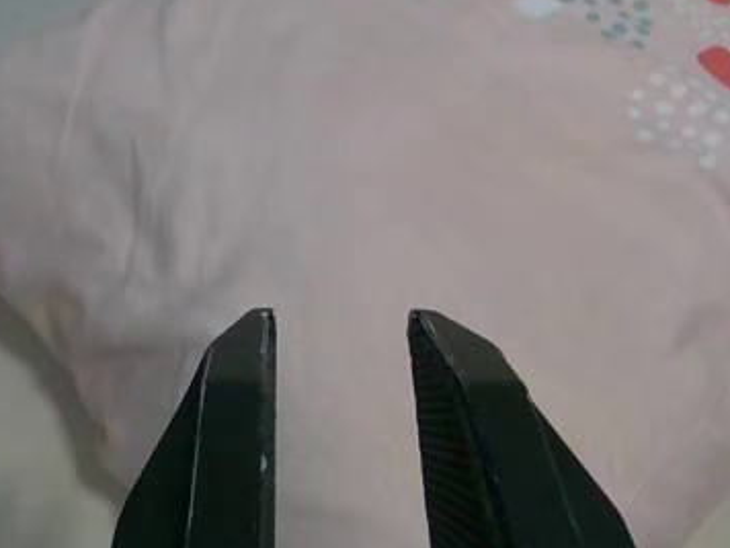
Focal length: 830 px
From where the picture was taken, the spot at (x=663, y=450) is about 13 in away.
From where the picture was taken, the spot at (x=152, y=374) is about 12 in away.
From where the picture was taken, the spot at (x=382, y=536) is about 11 in away.
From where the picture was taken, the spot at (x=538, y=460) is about 3 in away.
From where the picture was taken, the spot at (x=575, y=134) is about 14 in away.
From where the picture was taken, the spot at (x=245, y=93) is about 13 in away.
